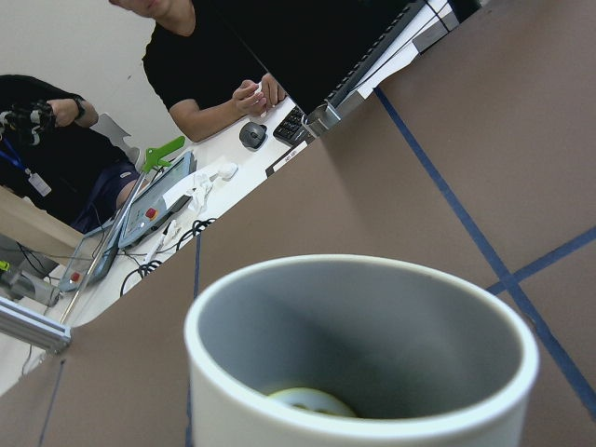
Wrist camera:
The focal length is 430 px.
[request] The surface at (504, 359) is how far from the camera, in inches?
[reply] 5.1 inches
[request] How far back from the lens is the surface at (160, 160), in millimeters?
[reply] 1331 millimeters
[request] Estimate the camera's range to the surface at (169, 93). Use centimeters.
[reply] 139.4 centimeters
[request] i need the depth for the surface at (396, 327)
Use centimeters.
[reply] 14.4 centimeters
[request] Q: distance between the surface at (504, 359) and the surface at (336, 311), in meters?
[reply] 0.053 meters
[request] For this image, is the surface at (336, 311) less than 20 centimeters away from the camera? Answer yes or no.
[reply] Yes
